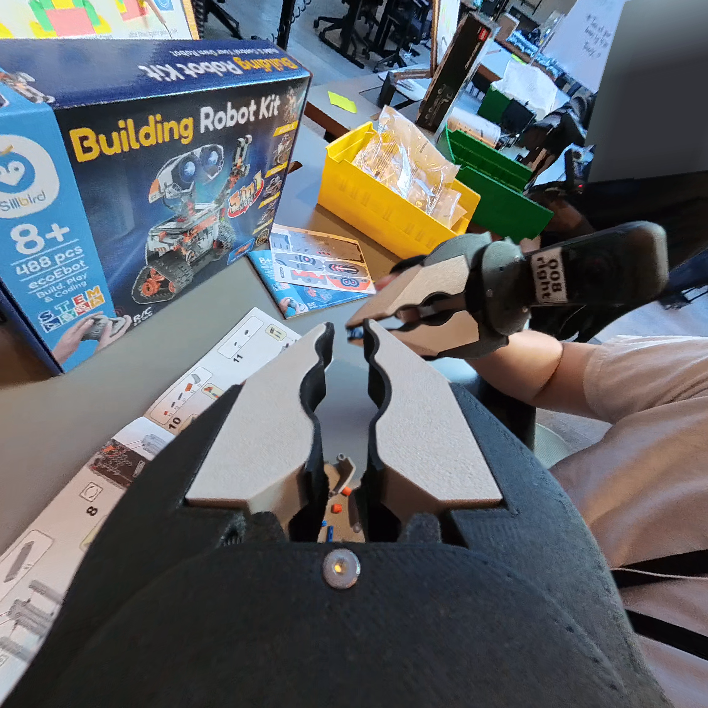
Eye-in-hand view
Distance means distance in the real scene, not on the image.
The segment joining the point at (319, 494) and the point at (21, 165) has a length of 32.5 cm.
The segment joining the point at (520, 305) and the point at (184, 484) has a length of 25.6 cm.
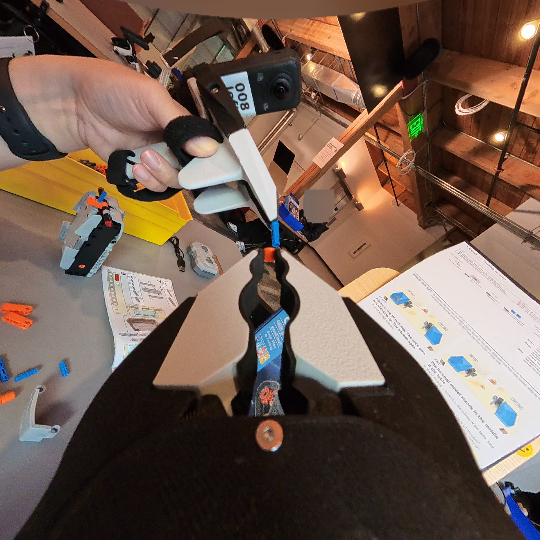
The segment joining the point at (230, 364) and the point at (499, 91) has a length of 388.2 cm.
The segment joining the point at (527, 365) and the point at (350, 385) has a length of 48.8 cm.
